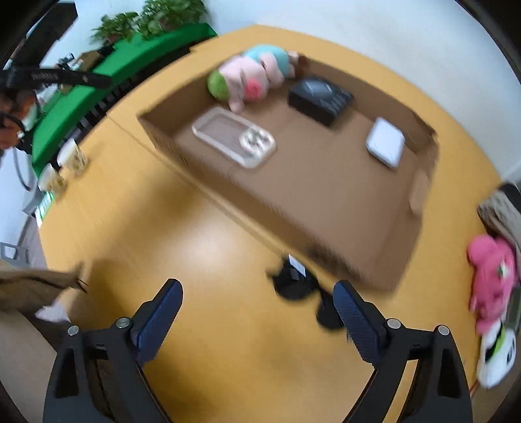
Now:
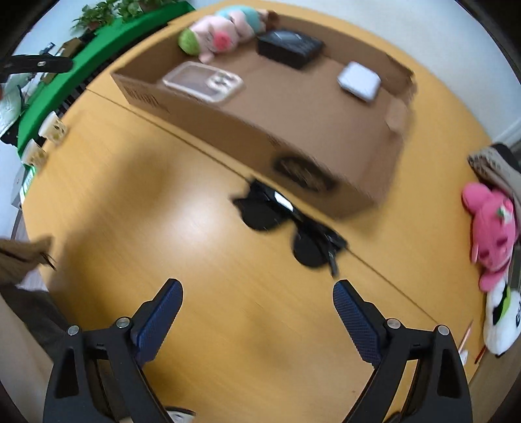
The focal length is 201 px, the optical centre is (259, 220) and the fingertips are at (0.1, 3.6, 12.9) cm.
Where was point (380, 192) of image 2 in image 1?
[395, 282]
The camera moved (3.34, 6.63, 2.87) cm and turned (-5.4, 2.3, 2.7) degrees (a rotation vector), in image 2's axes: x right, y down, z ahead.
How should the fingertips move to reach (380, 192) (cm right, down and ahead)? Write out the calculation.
Match in image 1: (395, 282)
Lens distortion: too large to triangulate
Estimated depth ≈ 15.1 cm
Right of the camera ≈ 10.6 cm
Down from the camera ≈ -2.4 cm
Offset = (right, down, depth) - fingertips = (10.6, -2.4, 15.1) - (0.1, 3.6, 12.9) = (10.5, -6.0, 2.2) cm
If I closed now, would that point be between the fingertips? no
